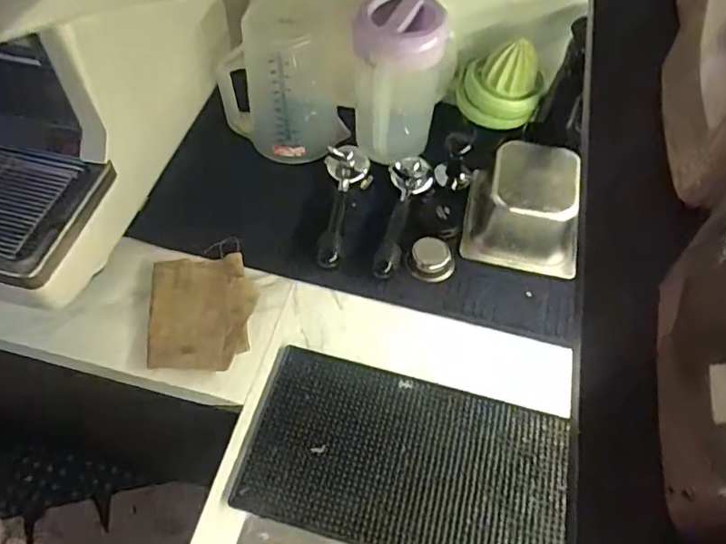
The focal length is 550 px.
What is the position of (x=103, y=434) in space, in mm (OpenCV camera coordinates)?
(-651, 408, 1375)

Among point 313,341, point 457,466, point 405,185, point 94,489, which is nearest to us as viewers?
point 457,466

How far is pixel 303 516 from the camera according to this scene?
59.5 cm

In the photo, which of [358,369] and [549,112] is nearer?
[358,369]

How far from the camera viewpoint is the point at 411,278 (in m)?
0.75

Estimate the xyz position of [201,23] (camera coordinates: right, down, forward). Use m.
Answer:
(-0.215, -0.332, 0.735)

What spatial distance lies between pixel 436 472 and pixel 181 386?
321mm

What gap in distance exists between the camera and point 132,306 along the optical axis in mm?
722

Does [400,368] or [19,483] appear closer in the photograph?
[400,368]

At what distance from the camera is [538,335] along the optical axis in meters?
0.71

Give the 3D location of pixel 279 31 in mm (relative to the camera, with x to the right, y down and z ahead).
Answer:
(-111, -322, 738)

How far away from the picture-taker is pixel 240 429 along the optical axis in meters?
0.65

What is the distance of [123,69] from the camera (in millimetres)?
807

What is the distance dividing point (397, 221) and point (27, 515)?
116.4cm

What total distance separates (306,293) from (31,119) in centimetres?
37.8

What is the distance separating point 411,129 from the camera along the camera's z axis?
2.855 feet

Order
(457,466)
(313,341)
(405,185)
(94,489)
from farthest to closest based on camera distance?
(94,489) → (405,185) → (313,341) → (457,466)

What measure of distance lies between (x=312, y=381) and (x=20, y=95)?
45.2 cm

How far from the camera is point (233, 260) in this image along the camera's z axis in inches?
29.75

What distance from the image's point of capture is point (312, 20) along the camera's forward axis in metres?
0.71

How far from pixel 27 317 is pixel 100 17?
37.7cm

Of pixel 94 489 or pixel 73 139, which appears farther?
pixel 94 489

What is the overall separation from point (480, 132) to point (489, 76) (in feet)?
0.32
